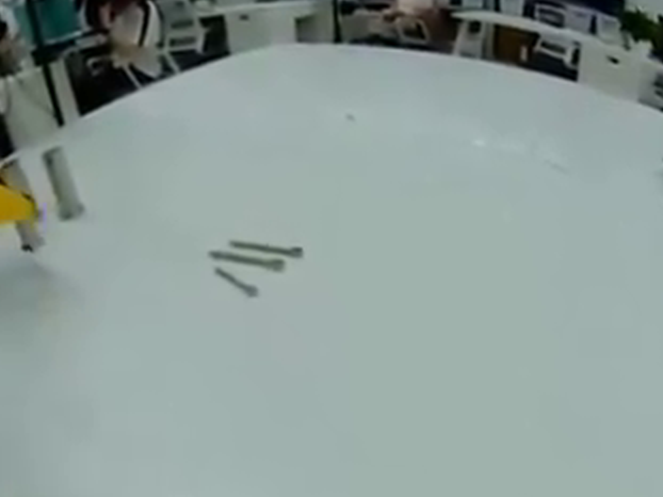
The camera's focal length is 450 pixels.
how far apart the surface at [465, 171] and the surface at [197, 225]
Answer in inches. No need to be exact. 10in
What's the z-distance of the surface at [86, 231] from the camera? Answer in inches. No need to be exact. 13in
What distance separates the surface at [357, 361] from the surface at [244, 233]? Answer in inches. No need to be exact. 6in
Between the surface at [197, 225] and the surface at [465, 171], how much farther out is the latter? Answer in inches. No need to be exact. 3in
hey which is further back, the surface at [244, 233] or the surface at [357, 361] the surface at [244, 233]
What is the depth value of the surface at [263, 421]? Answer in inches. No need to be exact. 7in
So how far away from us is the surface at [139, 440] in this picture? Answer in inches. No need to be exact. 7in
